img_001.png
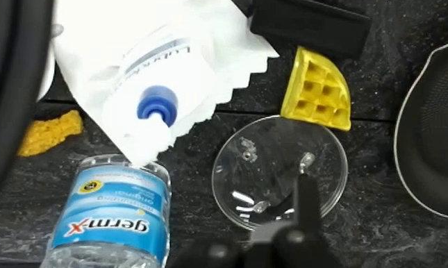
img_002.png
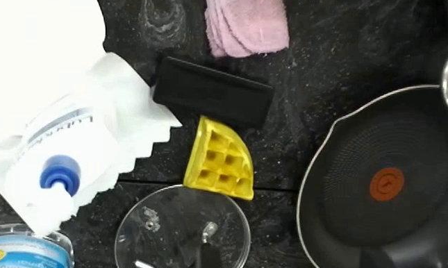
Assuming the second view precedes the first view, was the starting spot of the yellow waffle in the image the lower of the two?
yes
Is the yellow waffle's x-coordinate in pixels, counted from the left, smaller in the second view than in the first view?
yes
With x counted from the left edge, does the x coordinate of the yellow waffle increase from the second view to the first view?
yes
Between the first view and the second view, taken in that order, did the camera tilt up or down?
up
